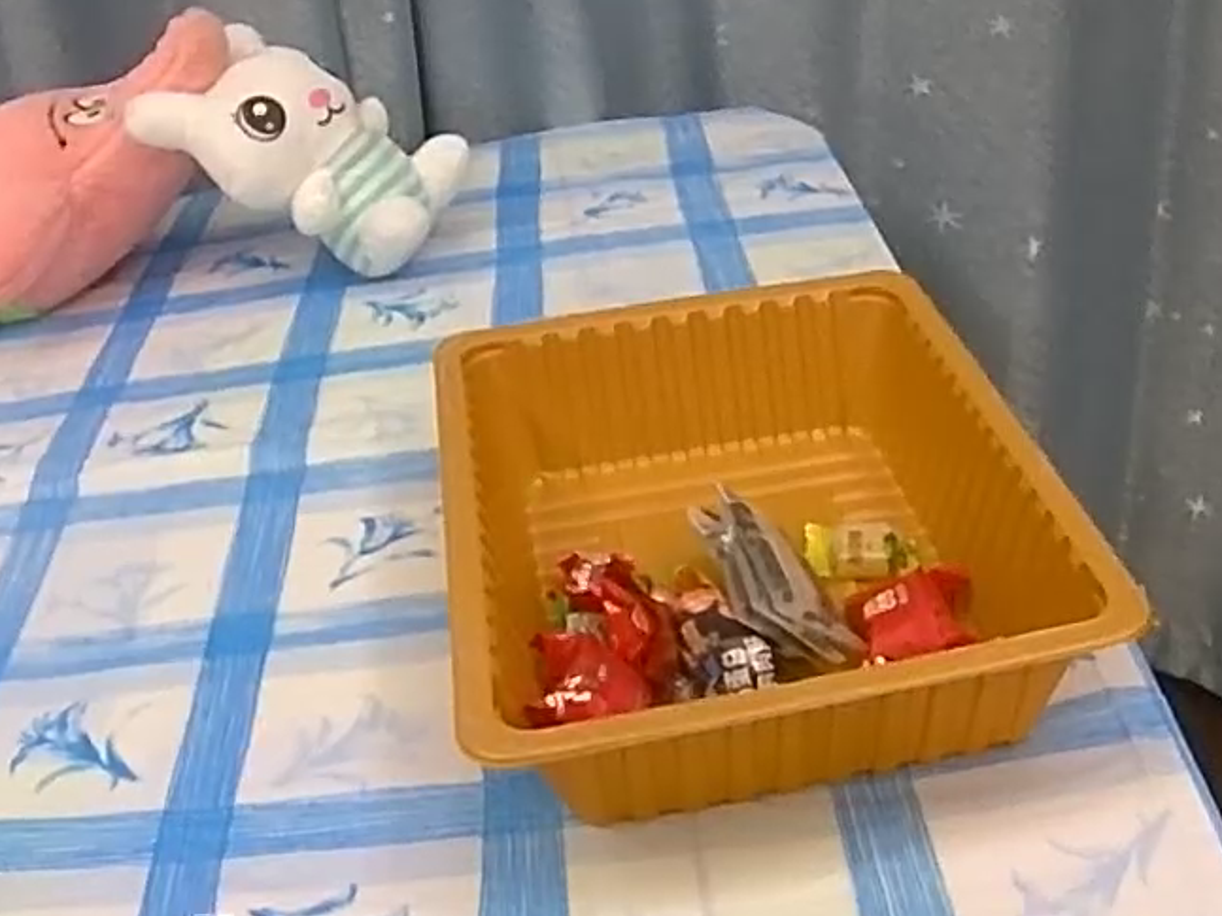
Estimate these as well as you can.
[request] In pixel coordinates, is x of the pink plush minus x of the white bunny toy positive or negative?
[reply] negative
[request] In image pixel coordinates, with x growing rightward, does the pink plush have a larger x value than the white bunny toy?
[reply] no
